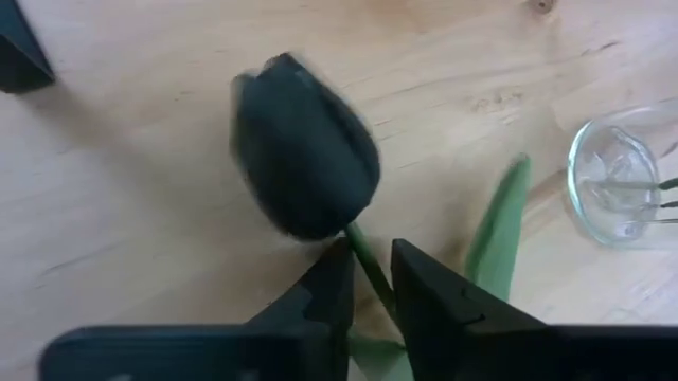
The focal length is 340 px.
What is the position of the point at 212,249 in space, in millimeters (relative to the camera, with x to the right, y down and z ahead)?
(-38, 16, 101)

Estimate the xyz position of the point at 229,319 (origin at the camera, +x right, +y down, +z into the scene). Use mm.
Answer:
(-33, 37, 101)

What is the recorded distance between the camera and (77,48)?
9.5 cm

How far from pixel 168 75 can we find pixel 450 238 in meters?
0.111

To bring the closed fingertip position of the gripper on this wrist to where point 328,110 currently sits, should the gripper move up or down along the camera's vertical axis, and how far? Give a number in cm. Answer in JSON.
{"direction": "up", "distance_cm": 3.9}

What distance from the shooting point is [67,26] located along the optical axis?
0.095m

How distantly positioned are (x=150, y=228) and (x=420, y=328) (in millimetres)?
77

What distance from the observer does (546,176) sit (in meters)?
0.151

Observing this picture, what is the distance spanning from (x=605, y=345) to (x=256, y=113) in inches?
2.81

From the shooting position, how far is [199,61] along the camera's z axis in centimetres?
10.6

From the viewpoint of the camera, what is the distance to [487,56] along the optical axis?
14.8 centimetres

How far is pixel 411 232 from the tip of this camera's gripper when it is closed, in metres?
0.022

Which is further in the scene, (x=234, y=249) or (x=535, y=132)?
(x=535, y=132)

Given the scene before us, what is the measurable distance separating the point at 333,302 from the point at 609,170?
6.64 inches

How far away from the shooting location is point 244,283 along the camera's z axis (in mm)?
103

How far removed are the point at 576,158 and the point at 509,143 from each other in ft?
0.133

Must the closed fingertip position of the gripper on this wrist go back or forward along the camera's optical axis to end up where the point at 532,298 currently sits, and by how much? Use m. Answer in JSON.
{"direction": "forward", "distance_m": 0.030}

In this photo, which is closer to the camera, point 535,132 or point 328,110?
point 328,110

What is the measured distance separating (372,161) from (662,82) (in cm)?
20.4

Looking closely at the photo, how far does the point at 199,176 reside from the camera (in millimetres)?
103

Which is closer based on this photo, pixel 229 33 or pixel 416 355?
pixel 416 355

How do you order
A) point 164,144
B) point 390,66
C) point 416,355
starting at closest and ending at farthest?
point 416,355, point 164,144, point 390,66

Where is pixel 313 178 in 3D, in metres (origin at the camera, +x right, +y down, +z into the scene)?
(-0.007, -0.004, 0.078)

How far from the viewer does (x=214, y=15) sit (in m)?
0.109

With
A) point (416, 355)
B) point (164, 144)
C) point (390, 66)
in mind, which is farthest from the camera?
point (390, 66)

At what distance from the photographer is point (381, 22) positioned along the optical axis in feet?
0.430

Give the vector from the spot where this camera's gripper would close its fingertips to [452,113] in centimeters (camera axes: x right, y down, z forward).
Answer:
(3.4, -5.1, 2.8)
